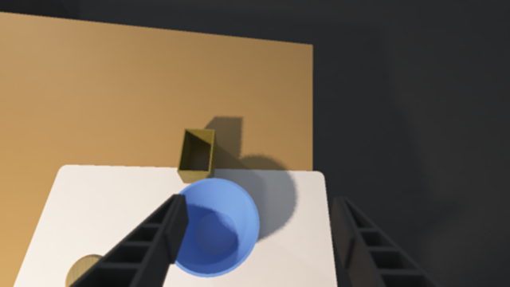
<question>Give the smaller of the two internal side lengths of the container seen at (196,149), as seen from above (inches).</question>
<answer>2.1</answer>
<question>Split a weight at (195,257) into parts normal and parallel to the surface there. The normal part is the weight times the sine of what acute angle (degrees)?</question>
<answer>25</answer>
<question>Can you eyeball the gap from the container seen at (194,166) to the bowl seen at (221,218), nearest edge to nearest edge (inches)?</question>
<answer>0.9</answer>
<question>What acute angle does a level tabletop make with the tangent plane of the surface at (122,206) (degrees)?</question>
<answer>0</answer>
